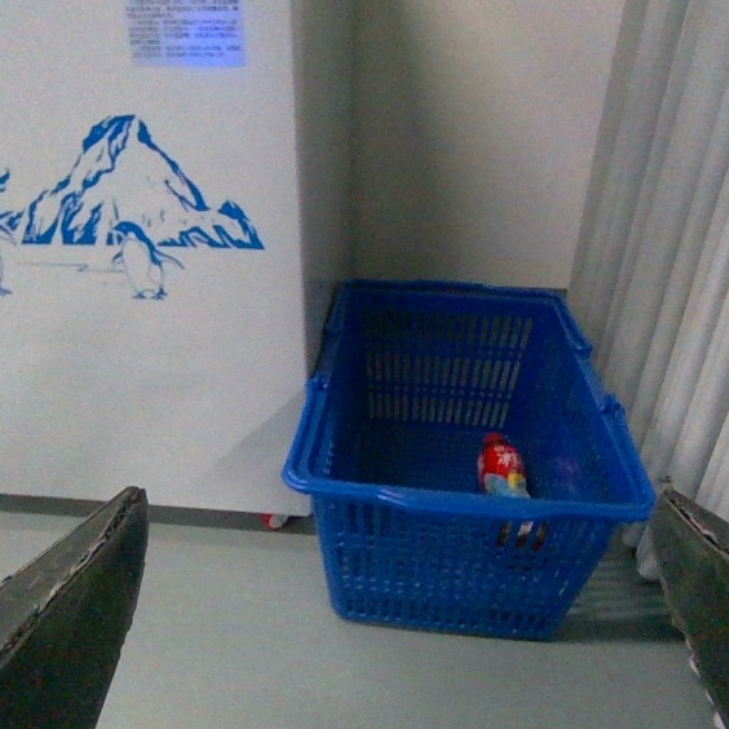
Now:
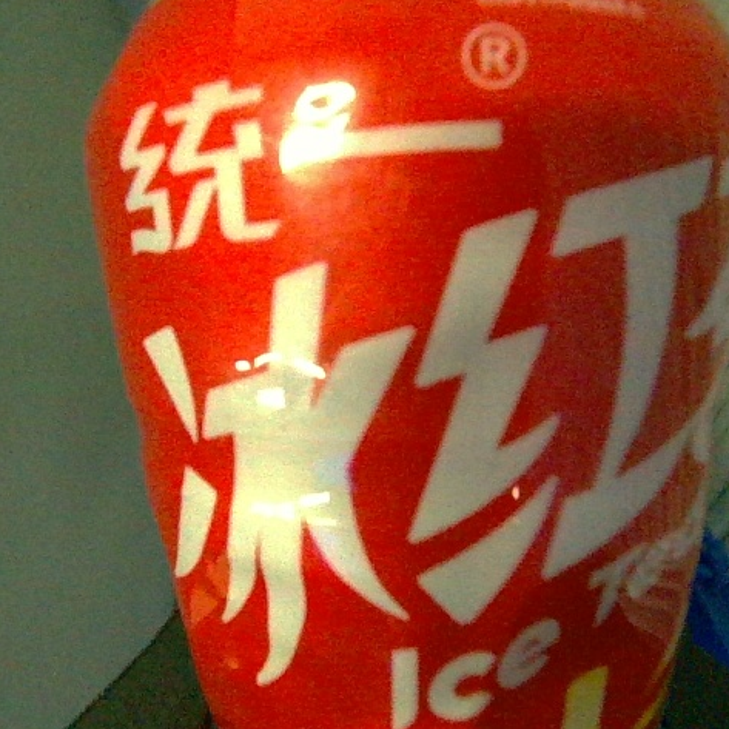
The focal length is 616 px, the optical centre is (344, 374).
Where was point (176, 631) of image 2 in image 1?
on the gripper
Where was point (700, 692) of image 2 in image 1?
on the gripper
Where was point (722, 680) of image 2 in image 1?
on the gripper
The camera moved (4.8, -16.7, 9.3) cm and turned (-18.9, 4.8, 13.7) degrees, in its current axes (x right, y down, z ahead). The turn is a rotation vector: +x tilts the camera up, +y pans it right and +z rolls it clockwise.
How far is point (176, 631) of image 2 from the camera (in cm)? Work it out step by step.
In image 1: it moves with the camera, so can't triangulate
Depth ~ 7.2 cm
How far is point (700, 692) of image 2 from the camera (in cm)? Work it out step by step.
In image 1: it moves with the camera, so can't triangulate
Depth ~ 6.3 cm
